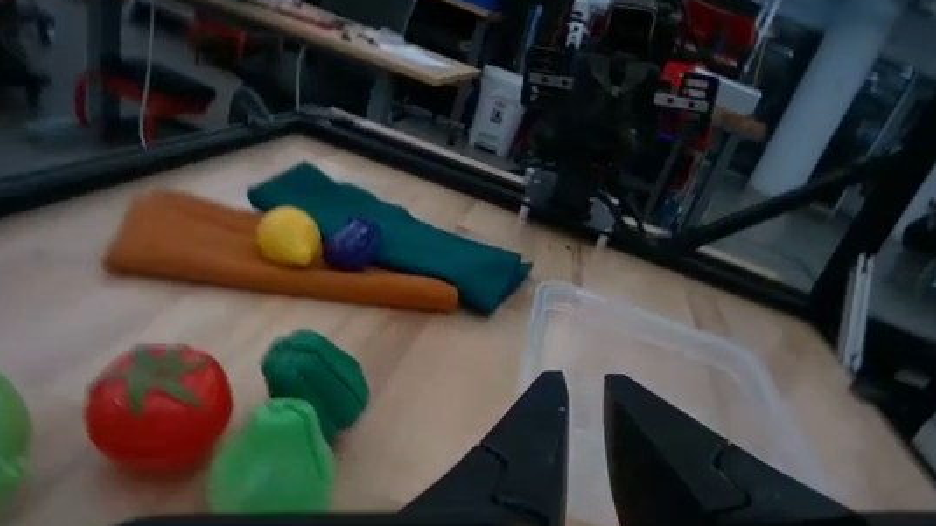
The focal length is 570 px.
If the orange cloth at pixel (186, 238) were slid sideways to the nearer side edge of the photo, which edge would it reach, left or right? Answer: Left
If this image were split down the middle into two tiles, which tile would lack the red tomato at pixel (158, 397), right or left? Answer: Right
